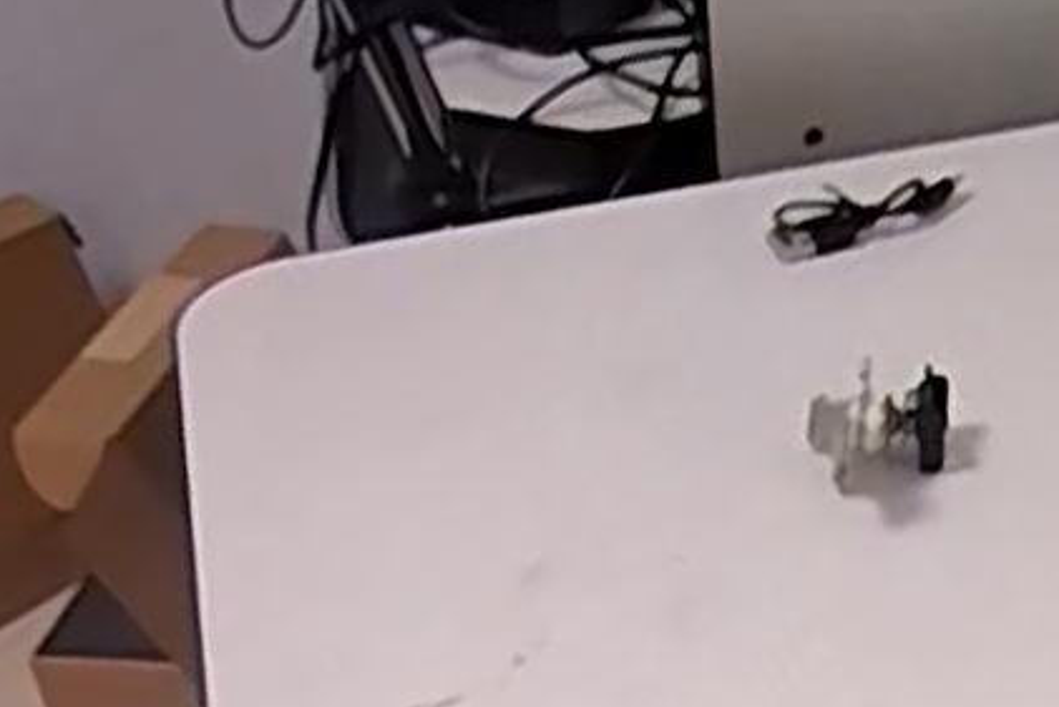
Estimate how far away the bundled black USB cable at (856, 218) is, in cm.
56.3
